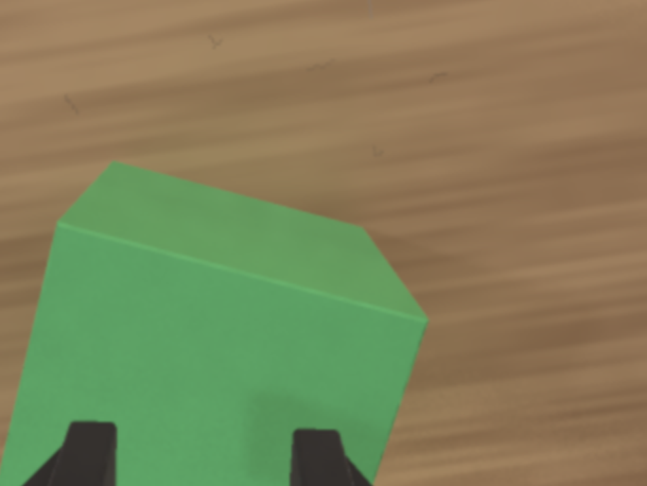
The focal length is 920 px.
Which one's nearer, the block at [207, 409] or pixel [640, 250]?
the block at [207, 409]
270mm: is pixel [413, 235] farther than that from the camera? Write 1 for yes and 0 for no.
0
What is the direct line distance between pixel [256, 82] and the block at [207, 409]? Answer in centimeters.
7.4cm
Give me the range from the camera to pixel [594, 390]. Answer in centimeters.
19.6cm
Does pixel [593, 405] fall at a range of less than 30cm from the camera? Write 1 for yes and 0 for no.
1
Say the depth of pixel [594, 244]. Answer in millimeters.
189mm
